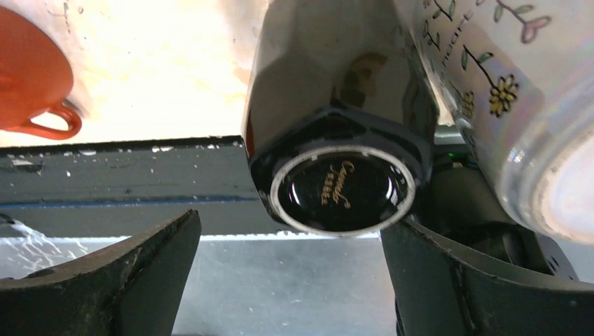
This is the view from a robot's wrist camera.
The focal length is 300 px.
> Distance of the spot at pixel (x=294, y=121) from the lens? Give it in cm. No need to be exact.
From the viewpoint of this photo, the spot at pixel (x=294, y=121) is 8 cm away.
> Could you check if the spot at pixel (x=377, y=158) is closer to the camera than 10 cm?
yes
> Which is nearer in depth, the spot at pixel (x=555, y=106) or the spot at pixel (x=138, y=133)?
Out of the spot at pixel (x=555, y=106) and the spot at pixel (x=138, y=133), closest to the camera is the spot at pixel (x=555, y=106).
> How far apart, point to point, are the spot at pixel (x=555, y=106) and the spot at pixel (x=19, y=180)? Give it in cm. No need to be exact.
distance from the spot at pixel (x=555, y=106) to the spot at pixel (x=19, y=180) is roughly 37 cm
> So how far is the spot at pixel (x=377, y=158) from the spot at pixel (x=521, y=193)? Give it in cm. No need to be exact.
From the spot at pixel (x=377, y=158) to the spot at pixel (x=521, y=193) it is 4 cm.
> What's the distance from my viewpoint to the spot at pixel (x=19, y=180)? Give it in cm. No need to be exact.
The photo places the spot at pixel (x=19, y=180) at a depth of 27 cm.
